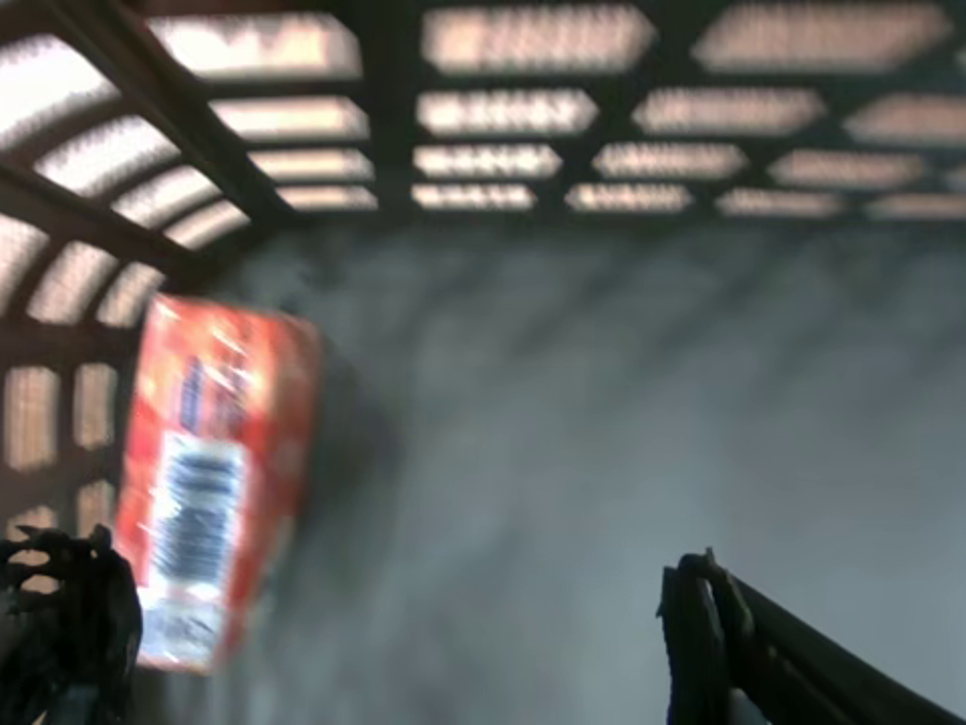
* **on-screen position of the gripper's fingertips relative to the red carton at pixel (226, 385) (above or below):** Below
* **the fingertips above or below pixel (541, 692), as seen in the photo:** Above
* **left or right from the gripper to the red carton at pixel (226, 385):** Left
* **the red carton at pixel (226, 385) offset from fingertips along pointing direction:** 43 millimeters
